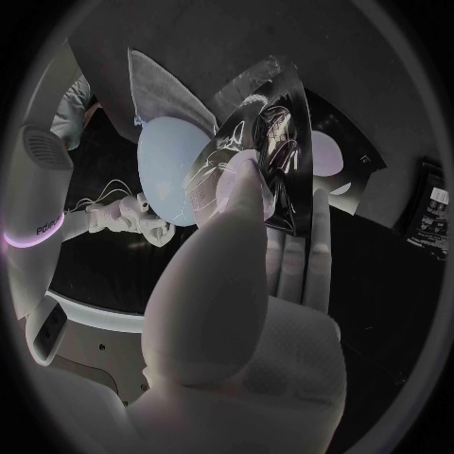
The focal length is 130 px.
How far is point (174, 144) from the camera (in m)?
0.192
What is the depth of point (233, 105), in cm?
15.4
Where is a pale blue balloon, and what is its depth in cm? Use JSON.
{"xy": [167, 148], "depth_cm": 19.2}
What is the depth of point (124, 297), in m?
1.220
